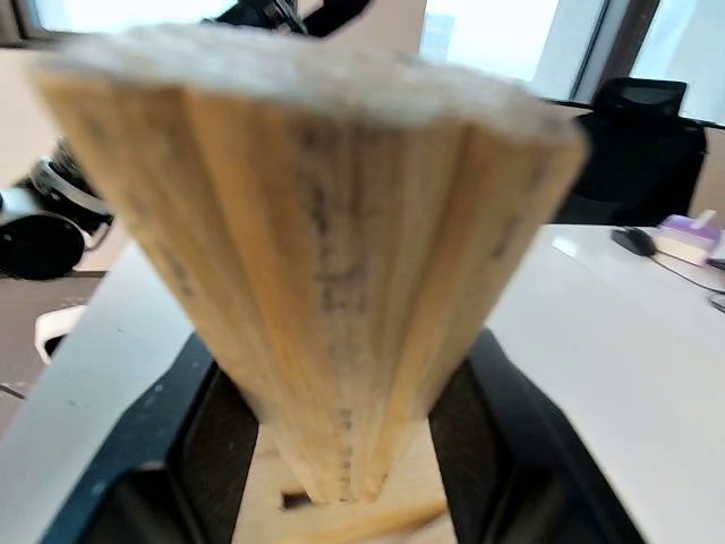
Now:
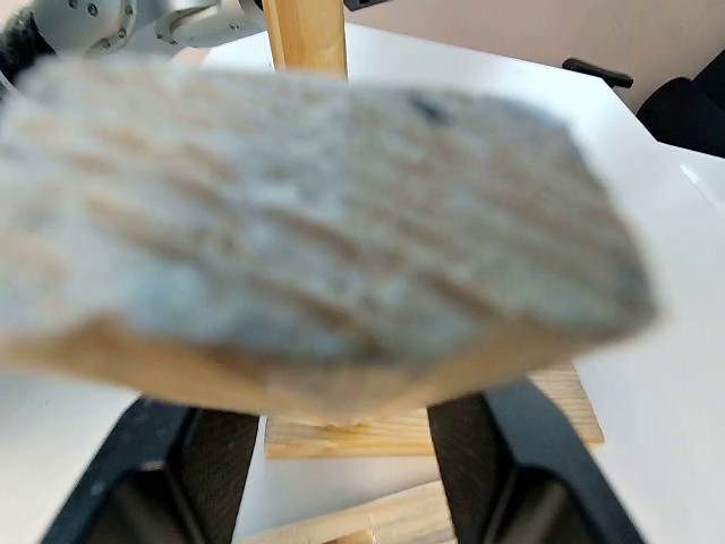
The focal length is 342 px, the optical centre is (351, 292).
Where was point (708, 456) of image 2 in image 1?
[634, 453]
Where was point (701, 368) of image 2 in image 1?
[602, 384]
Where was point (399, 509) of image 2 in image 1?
out of view
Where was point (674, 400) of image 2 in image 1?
[590, 414]
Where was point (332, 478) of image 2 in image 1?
out of view
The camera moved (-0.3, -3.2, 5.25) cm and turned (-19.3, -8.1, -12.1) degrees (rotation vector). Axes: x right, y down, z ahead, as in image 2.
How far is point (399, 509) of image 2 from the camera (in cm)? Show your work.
In image 1: out of view, so can't triangulate
Depth by eye ≈ 19.7 cm
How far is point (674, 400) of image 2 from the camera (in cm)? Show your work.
In image 1: (590, 414)
Lens distortion: small
With the camera's turn undone = (590, 414) rotated by (19.3, 8.1, 12.1) degrees = (623, 353)
Shift in x = 623 − 674 = -51 px
Pixels from centre = 623 − 351 = 272 px
Depth = (focal length × move right − pixels from centre × move ahead) / shift = (342 × (-0.3) − 272 × 5.25) / (-51) = (-102.6 − 1428) / (-51) = -1530.6 / (-51) = 30.0 cm
